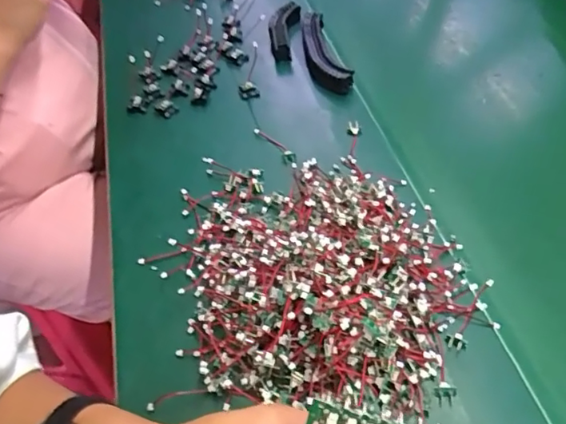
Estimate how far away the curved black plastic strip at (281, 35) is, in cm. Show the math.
Opposite edges: (291, 1), (277, 63)
Actual size: about 8.3 cm
Apparent size = sqrt((291 - 277)^2 + (63 - 1)^2) = 64 px
Focal length: about 540 px
Distance from the camera = focal length * actual size / apparent size = 540 * 8.3 / 64 = 70.0 cm
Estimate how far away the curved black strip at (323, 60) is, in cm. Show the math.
Opposite edges: (303, 16), (347, 94)
Actual size: about 11.1 cm
Apparent size = sqrt((347 - 303)^2 + (94 - 16)^2) = 90 px
Distance from the camera = focal length * actual size / apparent size = 540 * 11.1 / 90 = 66.6 cm
